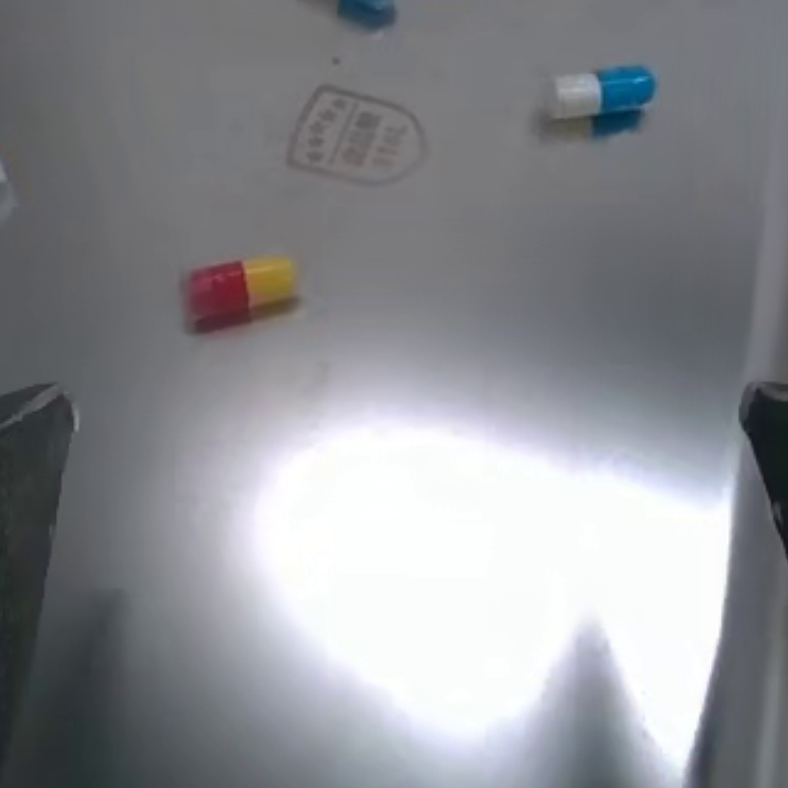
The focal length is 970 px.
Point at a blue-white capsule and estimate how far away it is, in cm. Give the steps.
Location: (609, 89)
Edges: (547, 101), (656, 83)
Apparent size = √((656 − 547)² + (101 − 83)²) = 110 px
True size ≈ 2.0 cm
Distance from the camera = focal length × true size / apparent size = 970 × 2.0 / 110 = 17.6 cm
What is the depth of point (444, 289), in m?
0.16
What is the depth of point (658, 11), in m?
0.19
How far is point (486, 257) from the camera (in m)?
0.16
